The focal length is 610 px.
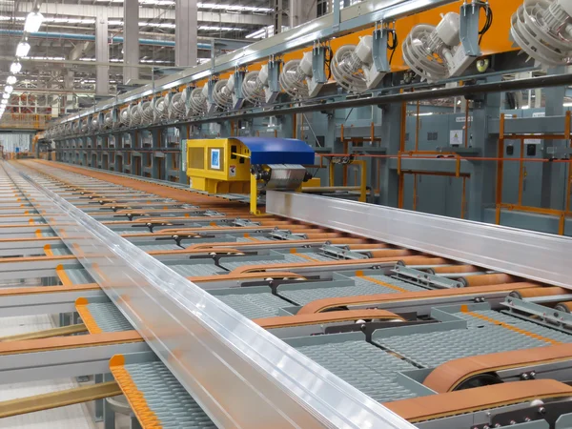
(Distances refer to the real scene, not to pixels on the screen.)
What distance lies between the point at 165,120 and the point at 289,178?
17.4ft

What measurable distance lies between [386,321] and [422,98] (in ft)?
9.56

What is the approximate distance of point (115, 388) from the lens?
2.02 metres

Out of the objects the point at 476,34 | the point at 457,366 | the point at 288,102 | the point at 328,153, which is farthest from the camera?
the point at 328,153

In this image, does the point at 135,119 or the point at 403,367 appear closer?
the point at 403,367

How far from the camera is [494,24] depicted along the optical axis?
4543 mm

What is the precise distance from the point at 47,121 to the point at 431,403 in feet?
115

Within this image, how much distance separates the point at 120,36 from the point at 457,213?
17.3 m

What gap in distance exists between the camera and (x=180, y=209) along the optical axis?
6.04 metres

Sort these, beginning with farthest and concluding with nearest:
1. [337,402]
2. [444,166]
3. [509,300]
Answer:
[444,166]
[509,300]
[337,402]

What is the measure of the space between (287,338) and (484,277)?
1.41 metres

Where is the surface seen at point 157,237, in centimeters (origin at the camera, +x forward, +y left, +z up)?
(424, 89, -16)

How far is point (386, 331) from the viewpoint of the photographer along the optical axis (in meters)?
2.16

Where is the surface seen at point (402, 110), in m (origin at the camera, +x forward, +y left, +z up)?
(8.23, -1.58, 1.41)

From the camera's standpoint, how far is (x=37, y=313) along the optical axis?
8.92 ft

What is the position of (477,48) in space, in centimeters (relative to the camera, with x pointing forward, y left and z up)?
(375, -118, 103)

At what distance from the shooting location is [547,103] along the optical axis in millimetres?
7832

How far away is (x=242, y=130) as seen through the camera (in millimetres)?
13461

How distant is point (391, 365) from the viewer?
1.89 metres

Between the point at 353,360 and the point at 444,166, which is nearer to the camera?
the point at 353,360

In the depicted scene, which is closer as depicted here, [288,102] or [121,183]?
[288,102]

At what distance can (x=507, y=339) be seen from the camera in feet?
7.07

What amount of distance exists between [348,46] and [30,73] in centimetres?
2894
